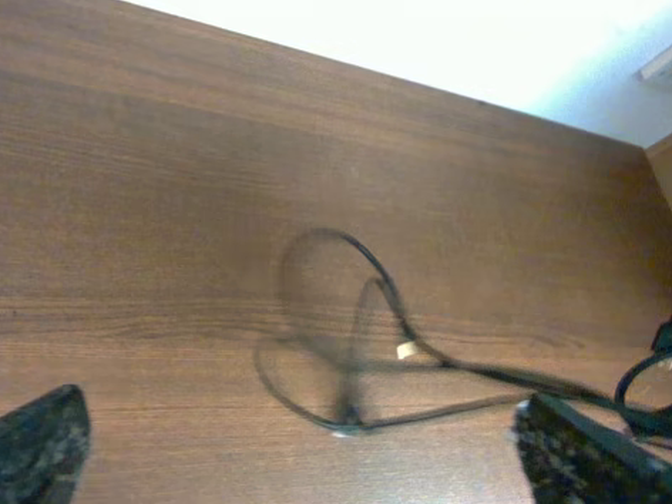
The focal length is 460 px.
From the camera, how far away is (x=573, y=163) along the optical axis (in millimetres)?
842

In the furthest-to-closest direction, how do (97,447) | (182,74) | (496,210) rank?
(496,210)
(182,74)
(97,447)

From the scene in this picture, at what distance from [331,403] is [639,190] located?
78.6cm

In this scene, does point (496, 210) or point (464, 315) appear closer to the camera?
point (464, 315)

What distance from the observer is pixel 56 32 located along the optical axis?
499 mm

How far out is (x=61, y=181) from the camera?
1.427 feet

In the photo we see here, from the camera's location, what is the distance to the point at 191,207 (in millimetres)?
484

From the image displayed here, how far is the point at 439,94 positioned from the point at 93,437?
67.1 centimetres

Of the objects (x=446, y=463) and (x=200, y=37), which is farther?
(x=200, y=37)

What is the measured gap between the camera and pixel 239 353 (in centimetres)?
44.3

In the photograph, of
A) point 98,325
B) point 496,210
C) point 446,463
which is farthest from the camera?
point 496,210

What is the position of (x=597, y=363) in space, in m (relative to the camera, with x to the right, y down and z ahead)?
(0.361, 0.155, 0.654)

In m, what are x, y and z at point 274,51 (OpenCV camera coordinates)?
(-0.086, -0.276, 0.633)

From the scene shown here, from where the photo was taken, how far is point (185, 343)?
425 mm

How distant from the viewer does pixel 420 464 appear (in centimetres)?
47.8

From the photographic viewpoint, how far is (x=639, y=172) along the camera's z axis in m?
0.94

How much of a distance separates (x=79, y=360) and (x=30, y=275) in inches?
3.45

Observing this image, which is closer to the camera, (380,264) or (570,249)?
(380,264)

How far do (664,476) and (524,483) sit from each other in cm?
53.5

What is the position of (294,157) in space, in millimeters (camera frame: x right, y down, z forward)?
(-53, -117, 571)

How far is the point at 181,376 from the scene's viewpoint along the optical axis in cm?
41.1

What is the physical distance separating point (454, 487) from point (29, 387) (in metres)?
0.41

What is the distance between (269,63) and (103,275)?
1.203 ft
